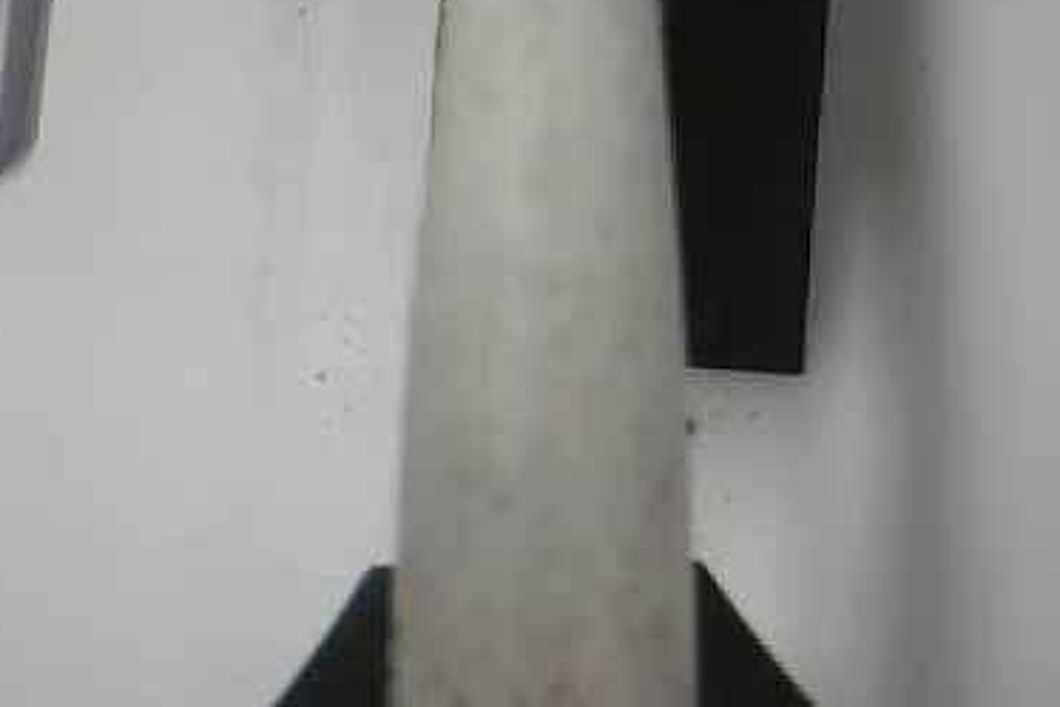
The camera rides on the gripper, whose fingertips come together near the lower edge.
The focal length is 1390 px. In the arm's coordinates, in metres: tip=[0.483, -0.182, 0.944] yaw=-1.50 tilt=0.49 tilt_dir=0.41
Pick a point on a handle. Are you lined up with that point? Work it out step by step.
Handle: pixel (535, 379)
Spot straight below the gripper: (540, 674)
Offset right in the image ~ 0.007 m
Offset up in the image ~ 0.024 m
Image right, in the arm's axes = (cos(yaw), sin(yaw)) = (cos(-1.50), sin(-1.50)) = (0.071, -0.997)
Image up, in the arm's axes = (-sin(yaw), cos(yaw)) = (0.997, 0.071)
Move = offset right * image right + offset up * image up = 0.007 * (0.071, -0.997) + 0.024 * (0.997, 0.071) = (0.024, -0.005) m
Target = tip + move = (0.483, -0.182) + (0.024, -0.005) = (0.507, -0.187) m
Length of the move = sqrt(0.024**2 + (-0.005)**2) = 0.025 m
Lined up (within 0.02 m)? 0.025 >= 0.02, so no
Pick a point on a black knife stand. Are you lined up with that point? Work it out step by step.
Black knife stand: pixel (754, 63)
Spot straight below the gripper: (540, 674)
Offset right in the image ~ 0.020 m
Offset up in the image ~ 0.094 m
Image right, in the arm's axes = (cos(yaw), sin(yaw)) = (cos(-1.50), sin(-1.50)) = (0.071, -0.997)
Image up, in the arm's axes = (-sin(yaw), cos(yaw)) = (0.997, 0.071)
Move = offset right * image right + offset up * image up = 0.020 * (0.071, -0.997) + 0.094 * (0.997, 0.071) = (0.095, -0.013) m
Target = tip + move = (0.483, -0.182) + (0.095, -0.013) = (0.578, -0.195) m
Length of the move = sqrt(0.095**2 + (-0.013)**2) = 0.096 m
Lined up (within 0.02 m)? 0.096 >= 0.02, so no
